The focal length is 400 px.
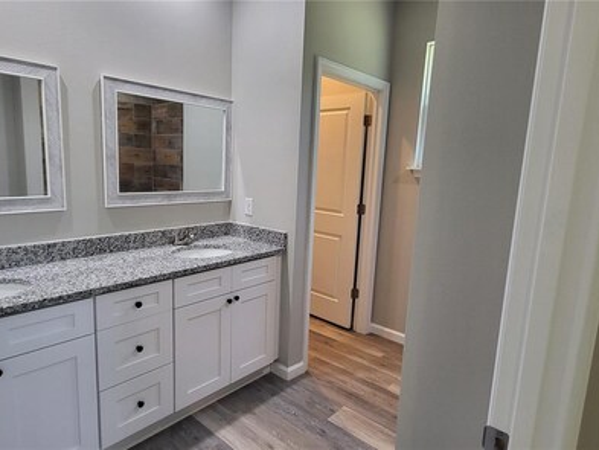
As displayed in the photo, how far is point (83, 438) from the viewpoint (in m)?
1.64

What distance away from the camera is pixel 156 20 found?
2211 mm

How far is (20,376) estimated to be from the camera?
4.65 ft

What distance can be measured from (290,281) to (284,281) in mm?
44

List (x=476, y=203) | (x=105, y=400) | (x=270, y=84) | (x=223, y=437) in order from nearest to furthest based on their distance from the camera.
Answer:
(x=476, y=203) < (x=105, y=400) < (x=223, y=437) < (x=270, y=84)

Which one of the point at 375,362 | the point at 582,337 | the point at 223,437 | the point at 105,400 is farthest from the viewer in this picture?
the point at 375,362

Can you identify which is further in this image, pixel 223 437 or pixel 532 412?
pixel 223 437

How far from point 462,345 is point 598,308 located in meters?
0.26

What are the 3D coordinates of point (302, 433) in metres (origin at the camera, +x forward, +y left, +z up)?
(2.06, -0.01, -1.07)

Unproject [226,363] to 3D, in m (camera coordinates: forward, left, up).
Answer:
(2.23, 0.41, -0.78)

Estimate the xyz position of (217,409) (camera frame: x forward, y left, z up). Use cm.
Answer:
(222, 46, -103)

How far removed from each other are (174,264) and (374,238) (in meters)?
1.70

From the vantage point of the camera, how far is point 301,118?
7.63 feet

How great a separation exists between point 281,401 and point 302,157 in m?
1.43

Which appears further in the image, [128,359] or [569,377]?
[128,359]

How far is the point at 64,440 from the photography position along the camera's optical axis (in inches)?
62.4

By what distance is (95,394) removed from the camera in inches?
65.2

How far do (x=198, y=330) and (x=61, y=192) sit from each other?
0.97 m

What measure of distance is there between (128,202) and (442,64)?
1.92 metres

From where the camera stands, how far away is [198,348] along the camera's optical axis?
2060 millimetres

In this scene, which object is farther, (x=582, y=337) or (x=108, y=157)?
(x=108, y=157)

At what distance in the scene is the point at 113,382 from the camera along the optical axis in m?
1.71

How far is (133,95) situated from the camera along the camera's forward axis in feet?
7.14
